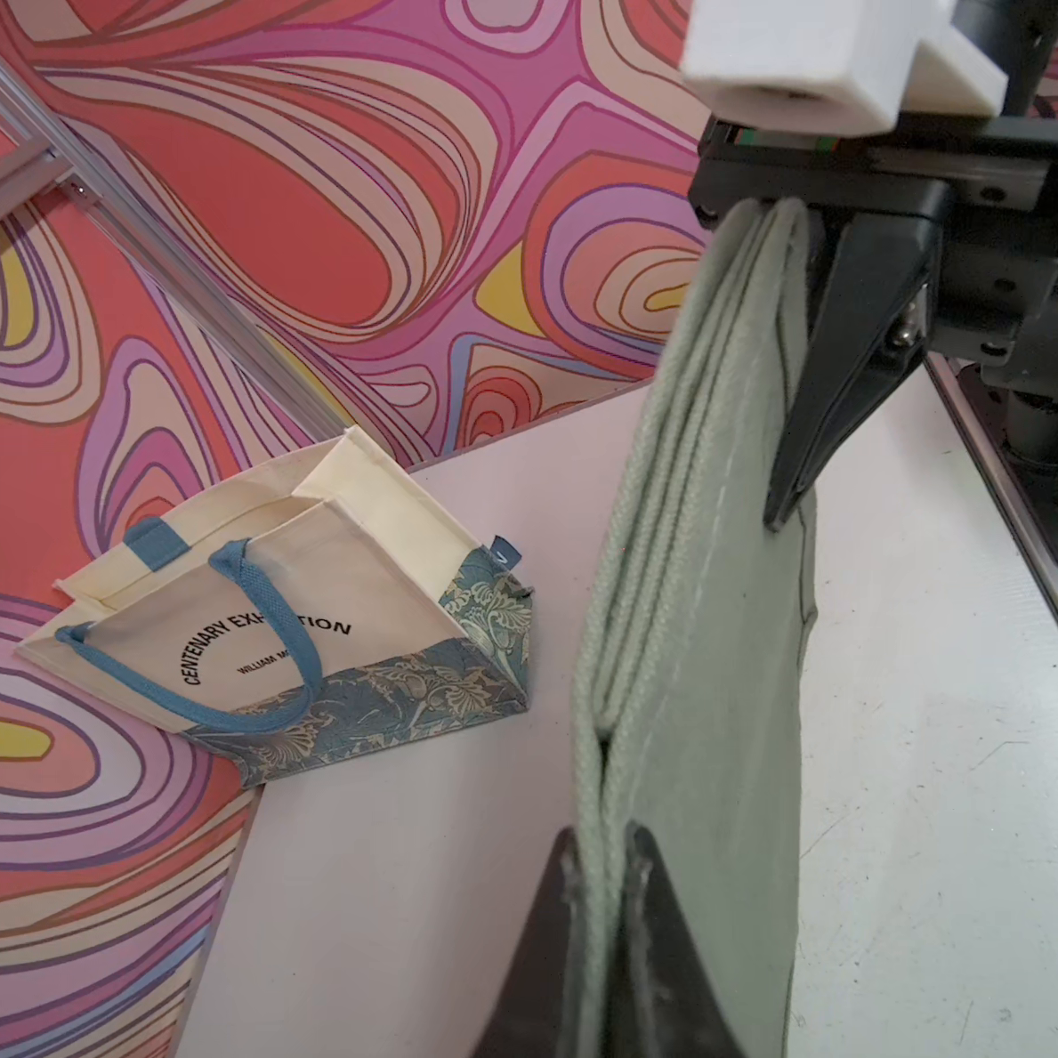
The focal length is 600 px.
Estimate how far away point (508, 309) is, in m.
0.72
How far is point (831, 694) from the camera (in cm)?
42.7
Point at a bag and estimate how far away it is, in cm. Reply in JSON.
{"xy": [303, 625], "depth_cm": 46.3}
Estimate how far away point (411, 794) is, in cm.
53.0
